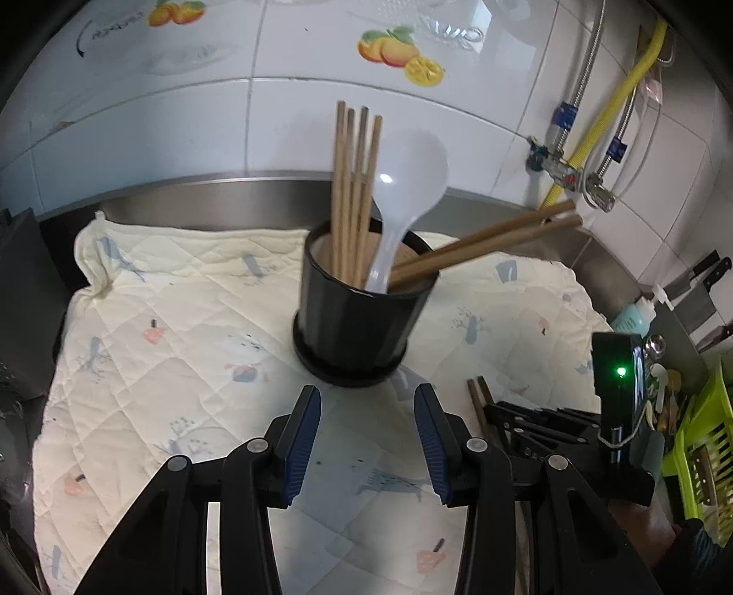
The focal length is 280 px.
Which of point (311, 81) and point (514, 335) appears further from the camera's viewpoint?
point (514, 335)

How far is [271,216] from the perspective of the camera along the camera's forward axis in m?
0.288

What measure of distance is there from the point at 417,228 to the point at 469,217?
0.079m

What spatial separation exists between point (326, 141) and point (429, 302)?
0.743 feet

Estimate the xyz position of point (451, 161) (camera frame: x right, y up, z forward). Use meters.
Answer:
(0.107, 0.200, 0.311)

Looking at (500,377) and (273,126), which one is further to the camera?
(500,377)

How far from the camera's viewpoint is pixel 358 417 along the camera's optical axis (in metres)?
0.230

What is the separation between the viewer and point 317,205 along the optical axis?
0.967ft

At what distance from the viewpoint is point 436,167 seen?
0.696 feet

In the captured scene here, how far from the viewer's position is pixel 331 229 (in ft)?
0.739

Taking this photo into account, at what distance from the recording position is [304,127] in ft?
0.800

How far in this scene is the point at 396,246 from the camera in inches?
9.07

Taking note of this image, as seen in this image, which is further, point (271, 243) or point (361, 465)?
point (271, 243)

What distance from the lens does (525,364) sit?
309 millimetres

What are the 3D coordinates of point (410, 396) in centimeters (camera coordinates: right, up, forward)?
(4.0, -7.3, 25.3)

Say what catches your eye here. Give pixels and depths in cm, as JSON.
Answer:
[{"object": "white spoon", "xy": [403, 183], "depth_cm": 22.6}, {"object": "black utensil holder", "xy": [353, 325], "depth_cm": 19.4}]

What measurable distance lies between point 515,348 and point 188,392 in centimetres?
36.3

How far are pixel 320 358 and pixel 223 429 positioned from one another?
0.339ft
